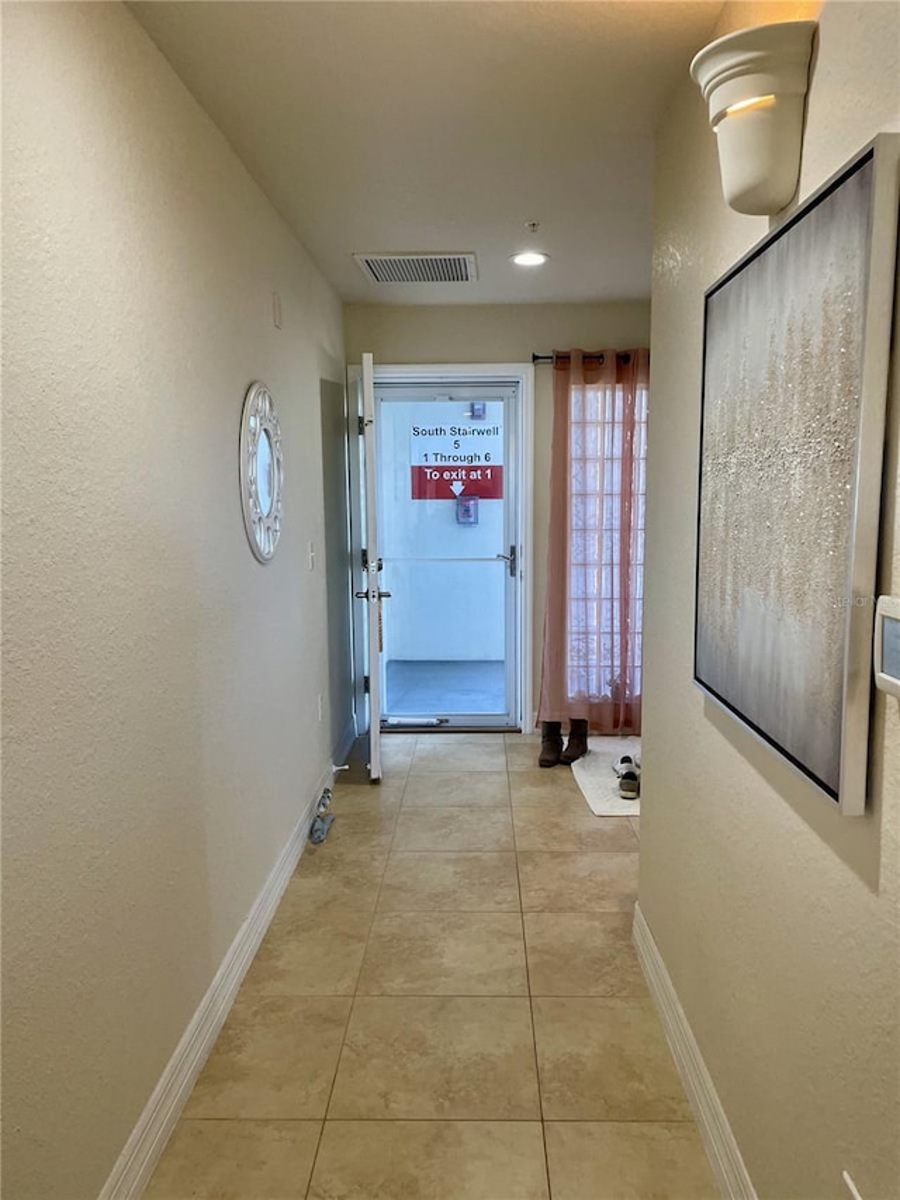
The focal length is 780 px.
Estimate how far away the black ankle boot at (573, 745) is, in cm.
424.6
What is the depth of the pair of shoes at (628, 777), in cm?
372.2
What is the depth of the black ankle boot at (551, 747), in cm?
421.5
